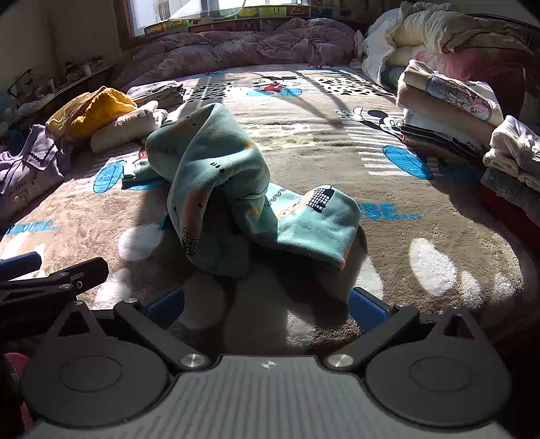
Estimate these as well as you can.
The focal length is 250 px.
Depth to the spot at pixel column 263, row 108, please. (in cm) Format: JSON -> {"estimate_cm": 63}
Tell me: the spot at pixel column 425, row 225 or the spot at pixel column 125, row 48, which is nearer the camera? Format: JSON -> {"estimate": "spot at pixel column 425, row 225"}
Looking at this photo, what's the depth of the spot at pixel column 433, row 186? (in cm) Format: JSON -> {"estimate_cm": 36}
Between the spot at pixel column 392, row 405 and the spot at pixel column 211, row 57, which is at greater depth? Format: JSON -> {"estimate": "spot at pixel column 211, row 57"}
